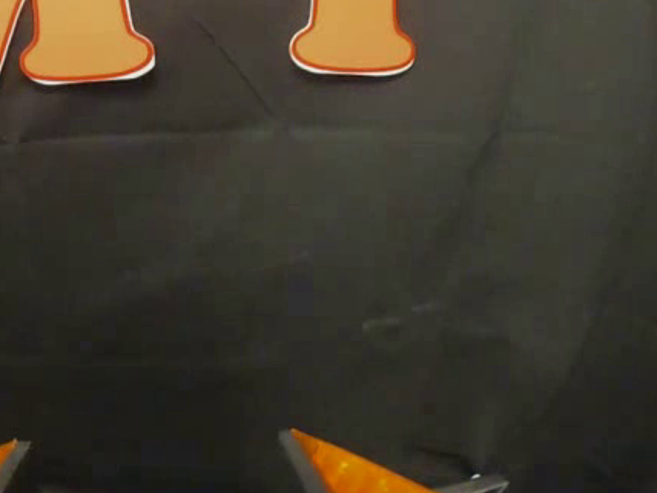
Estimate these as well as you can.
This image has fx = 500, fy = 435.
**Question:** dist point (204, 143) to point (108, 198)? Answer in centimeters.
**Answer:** 14.3

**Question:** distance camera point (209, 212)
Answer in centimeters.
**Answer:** 60.2

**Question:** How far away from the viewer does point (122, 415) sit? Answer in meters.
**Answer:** 0.746

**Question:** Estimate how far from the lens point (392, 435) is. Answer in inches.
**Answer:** 36.7

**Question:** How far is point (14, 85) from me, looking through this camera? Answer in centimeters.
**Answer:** 45.2

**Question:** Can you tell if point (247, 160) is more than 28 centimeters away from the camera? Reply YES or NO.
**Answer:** YES

